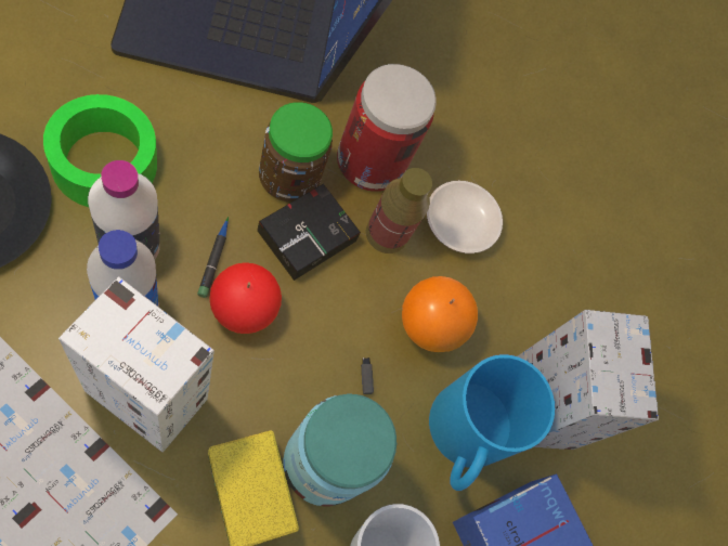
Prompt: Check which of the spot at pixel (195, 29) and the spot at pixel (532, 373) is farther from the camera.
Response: the spot at pixel (195, 29)

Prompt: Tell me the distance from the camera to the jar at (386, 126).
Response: about 778 millimeters

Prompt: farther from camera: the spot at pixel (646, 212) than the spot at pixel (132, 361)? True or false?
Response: true

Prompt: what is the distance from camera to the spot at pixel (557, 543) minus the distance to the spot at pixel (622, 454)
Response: about -114 millimeters

